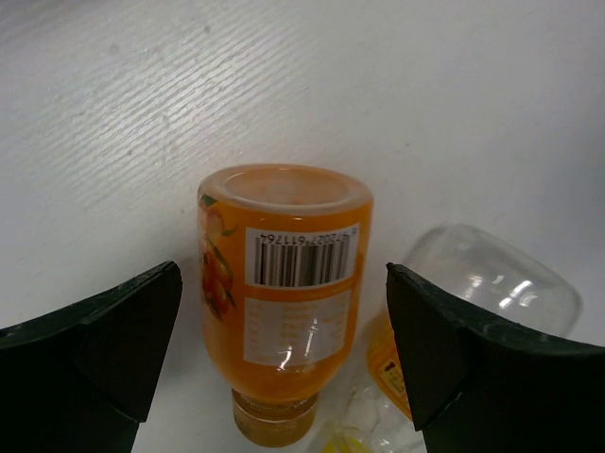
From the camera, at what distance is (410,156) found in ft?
0.621

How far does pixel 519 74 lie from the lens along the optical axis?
19.4 centimetres

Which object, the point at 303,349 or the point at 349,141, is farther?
the point at 349,141

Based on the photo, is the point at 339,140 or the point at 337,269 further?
the point at 339,140

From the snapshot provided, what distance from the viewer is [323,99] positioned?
0.176 m

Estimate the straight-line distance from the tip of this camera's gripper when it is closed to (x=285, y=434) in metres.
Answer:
0.072

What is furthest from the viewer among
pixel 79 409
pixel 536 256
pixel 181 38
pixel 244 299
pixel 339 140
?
pixel 536 256

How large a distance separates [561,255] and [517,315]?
0.045m

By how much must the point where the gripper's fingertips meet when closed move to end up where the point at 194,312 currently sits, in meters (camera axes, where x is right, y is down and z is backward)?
(-0.044, 0.023, -0.030)

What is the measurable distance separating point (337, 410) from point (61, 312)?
0.158 m

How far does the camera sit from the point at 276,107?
6.76 inches

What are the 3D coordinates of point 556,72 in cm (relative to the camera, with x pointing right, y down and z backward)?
(14.1, -8.6, -19.9)

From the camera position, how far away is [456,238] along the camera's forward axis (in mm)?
199

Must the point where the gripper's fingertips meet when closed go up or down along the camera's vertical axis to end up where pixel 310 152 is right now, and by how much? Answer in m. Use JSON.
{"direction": "up", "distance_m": 0.054}

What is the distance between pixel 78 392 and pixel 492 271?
204 mm

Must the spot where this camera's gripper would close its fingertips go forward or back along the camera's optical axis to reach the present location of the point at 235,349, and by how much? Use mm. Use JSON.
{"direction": "back", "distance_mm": 22}

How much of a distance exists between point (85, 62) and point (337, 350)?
0.155 m

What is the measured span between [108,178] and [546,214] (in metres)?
0.234

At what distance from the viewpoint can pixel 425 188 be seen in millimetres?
194

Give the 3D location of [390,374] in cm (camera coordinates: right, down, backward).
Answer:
(4.4, 6.6, -17.0)

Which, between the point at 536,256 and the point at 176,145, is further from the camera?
the point at 536,256

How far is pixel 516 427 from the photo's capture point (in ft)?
0.211

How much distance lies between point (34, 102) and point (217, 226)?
0.104 m

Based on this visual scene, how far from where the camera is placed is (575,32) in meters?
0.197

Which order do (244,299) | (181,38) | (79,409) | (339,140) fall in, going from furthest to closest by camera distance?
(339,140)
(181,38)
(244,299)
(79,409)

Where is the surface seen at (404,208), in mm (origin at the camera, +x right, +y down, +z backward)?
(57, -11, -193)

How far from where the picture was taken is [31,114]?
152mm
